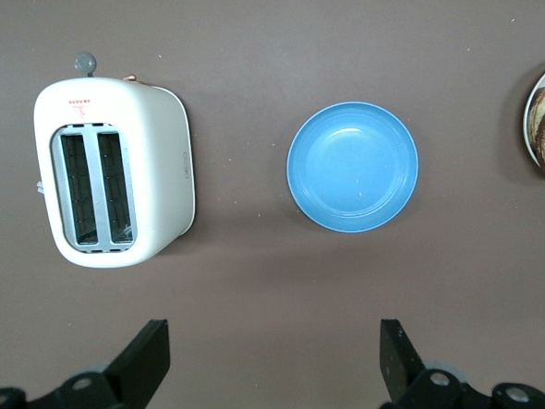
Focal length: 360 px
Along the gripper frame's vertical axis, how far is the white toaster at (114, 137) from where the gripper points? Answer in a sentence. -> The TCP, moving up or down in the gripper's own frame to center on the white toaster at (114, 137), needs to go 0.103 meters up.
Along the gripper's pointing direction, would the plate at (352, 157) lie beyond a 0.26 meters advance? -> Yes
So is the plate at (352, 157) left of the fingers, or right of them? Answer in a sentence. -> To bring the tool in line with the plate at (352, 157), nudge it right.
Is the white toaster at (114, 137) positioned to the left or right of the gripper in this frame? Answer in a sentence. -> To reach the white toaster at (114, 137), the hand has to go left.
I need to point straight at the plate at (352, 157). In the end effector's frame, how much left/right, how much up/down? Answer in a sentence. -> The in-plane displacement from the gripper axis to the plate at (352, 157) amounts to 0.092 meters right and 0.080 meters up.
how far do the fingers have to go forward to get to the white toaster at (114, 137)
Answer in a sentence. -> The forward distance from the fingertips along the tool axis to the white toaster at (114, 137) is 0.263 meters.
